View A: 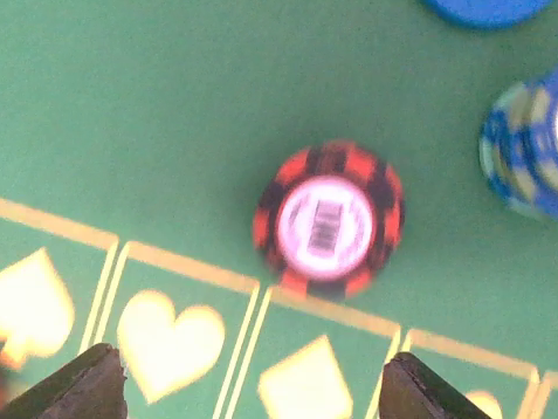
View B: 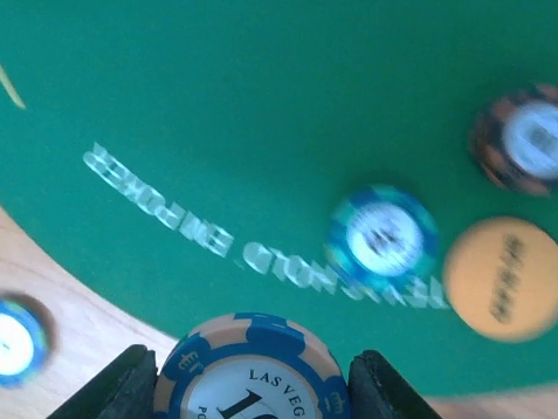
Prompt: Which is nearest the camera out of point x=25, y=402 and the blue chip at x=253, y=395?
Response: blue chip at x=253, y=395

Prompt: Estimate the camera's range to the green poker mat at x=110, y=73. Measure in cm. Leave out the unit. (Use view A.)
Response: 13.2

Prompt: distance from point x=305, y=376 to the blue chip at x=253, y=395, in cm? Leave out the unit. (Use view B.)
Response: 1.1

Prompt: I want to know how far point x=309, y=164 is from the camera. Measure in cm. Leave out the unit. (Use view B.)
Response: 19.5

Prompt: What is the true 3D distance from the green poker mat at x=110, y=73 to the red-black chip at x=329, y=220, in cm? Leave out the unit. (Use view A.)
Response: 7.7

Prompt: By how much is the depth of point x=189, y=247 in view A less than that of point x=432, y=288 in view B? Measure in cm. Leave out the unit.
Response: 6.2

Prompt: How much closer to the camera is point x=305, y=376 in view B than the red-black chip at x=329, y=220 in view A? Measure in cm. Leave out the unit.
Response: 4.0

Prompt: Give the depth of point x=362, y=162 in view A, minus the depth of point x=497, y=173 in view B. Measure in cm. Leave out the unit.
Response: -5.8

